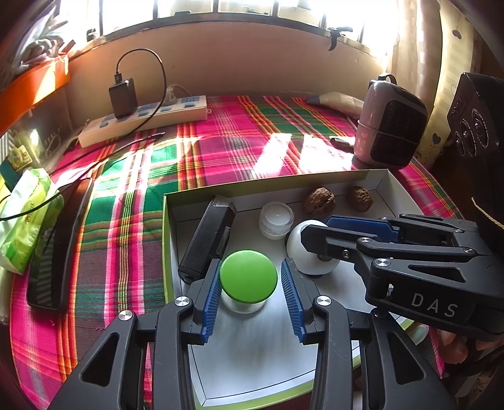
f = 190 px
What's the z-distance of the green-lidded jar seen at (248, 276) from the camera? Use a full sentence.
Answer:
Measured from the camera, the green-lidded jar seen at (248, 276) is 10.4 cm away.
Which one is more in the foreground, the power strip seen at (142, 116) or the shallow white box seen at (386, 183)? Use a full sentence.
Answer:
Between the power strip seen at (142, 116) and the shallow white box seen at (386, 183), the one that comes first in depth is the shallow white box.
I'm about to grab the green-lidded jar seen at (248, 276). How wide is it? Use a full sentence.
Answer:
The real width of the green-lidded jar seen at (248, 276) is roughly 3.1 cm.
